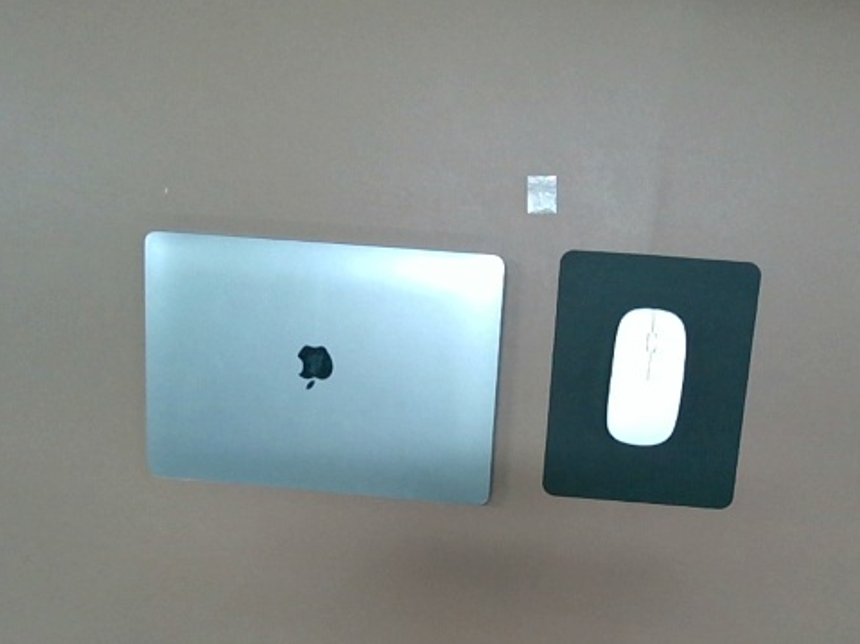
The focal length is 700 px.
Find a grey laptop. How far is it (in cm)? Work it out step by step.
Position in the image: (329, 366)
Endpoints: (148, 355), (496, 380)
Span in the image = √((496 - 148)² + (380 - 355)²) = 349 px
Real span ≈ 30.1 cm
Distance from the camera = focal length × real span / span in the image = 700 × 30.1 / 349 = 60.4 cm
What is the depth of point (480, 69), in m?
0.55
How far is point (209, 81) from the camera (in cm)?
56.3
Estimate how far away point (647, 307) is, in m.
0.57
